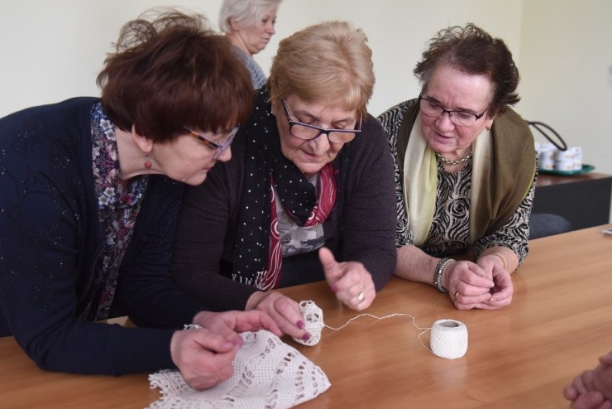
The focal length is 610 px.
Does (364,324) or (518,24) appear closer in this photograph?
(364,324)

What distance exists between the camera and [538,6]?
499 cm

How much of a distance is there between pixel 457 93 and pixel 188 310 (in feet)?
2.96

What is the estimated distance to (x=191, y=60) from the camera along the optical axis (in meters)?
1.13

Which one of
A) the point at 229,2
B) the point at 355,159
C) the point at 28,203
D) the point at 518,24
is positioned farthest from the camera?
the point at 518,24

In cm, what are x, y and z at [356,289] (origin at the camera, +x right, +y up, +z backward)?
(11, -19, -138)

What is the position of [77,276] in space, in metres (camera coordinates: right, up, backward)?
(-0.46, -0.15, -1.23)

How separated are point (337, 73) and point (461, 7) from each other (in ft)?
13.2

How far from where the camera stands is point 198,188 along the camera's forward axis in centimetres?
148

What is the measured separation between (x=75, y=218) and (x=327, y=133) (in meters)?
0.61

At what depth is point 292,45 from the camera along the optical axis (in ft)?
4.67

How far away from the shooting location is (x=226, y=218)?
1524mm

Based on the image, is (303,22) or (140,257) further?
(303,22)

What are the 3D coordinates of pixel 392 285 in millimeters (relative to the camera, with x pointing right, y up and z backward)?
(228, -213, -1620)

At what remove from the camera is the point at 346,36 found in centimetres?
142

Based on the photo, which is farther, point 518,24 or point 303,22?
point 518,24

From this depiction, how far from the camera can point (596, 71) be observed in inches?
174

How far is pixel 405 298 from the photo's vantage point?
152 cm

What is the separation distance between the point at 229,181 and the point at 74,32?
2.54m

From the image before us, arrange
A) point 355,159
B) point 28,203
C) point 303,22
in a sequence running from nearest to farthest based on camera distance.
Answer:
point 28,203 → point 355,159 → point 303,22

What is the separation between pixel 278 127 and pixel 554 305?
0.80 meters

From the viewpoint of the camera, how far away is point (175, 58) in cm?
113

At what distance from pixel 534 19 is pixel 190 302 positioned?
458cm
